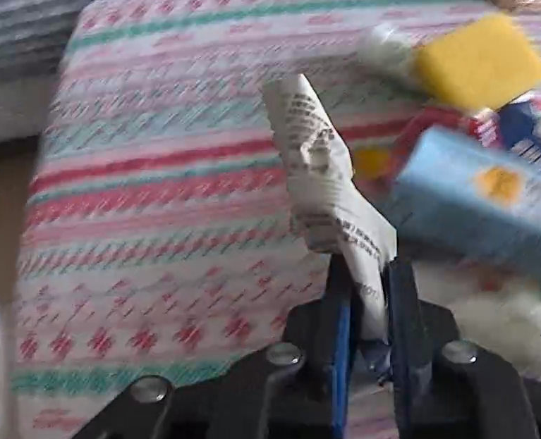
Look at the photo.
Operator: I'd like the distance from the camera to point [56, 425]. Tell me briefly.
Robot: Close to 214 mm.
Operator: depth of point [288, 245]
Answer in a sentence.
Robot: The camera is 260 mm from point [288, 245].
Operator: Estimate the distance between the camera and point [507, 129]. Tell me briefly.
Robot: Close to 241 mm.
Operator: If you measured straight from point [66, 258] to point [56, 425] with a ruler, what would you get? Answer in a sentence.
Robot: I get 107 mm.
